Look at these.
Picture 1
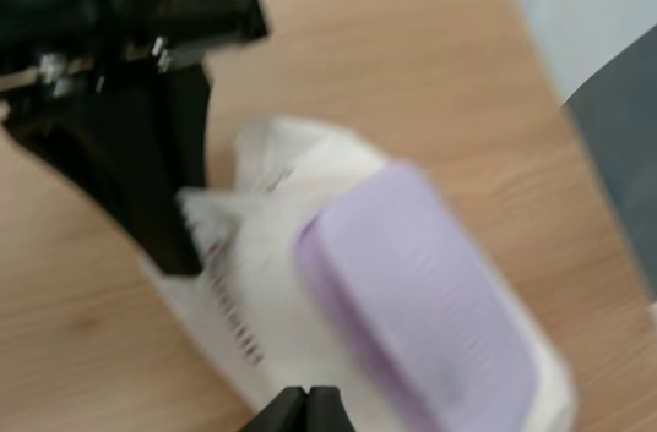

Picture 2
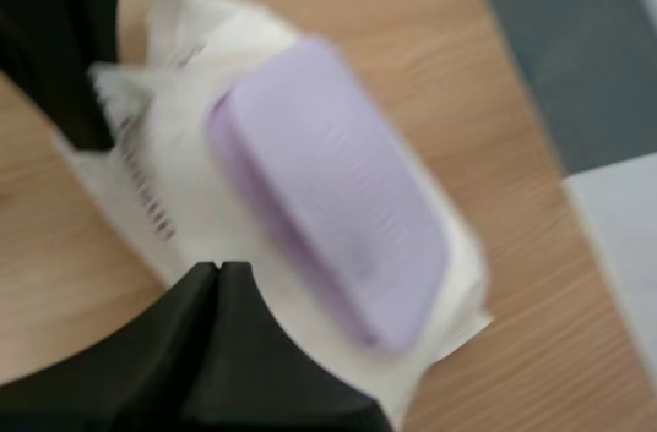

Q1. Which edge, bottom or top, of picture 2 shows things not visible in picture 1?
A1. Bottom

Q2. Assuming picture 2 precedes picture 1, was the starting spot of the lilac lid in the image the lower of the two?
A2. No

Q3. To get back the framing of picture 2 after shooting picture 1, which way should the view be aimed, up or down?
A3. Down

